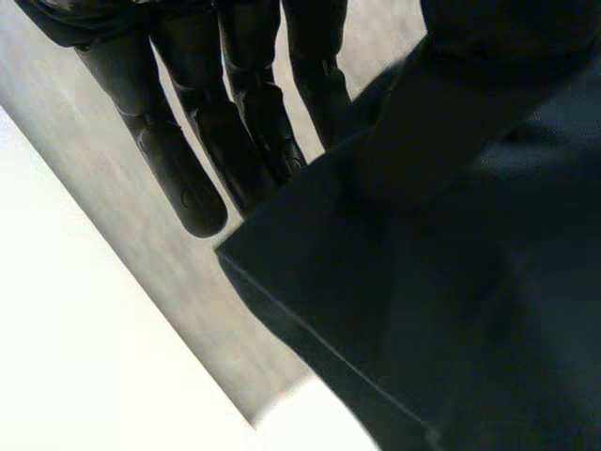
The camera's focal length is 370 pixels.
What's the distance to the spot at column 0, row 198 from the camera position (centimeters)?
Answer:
57 cm
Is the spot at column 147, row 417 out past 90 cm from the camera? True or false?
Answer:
False
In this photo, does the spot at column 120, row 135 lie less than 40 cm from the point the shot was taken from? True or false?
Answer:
False
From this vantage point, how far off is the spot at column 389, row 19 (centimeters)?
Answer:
71 cm
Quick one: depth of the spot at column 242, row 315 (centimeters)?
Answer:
74 cm
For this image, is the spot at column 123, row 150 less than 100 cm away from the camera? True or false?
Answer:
True
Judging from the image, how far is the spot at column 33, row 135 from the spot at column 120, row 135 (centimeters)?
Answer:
16 cm
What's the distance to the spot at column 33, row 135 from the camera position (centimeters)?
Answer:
70 cm
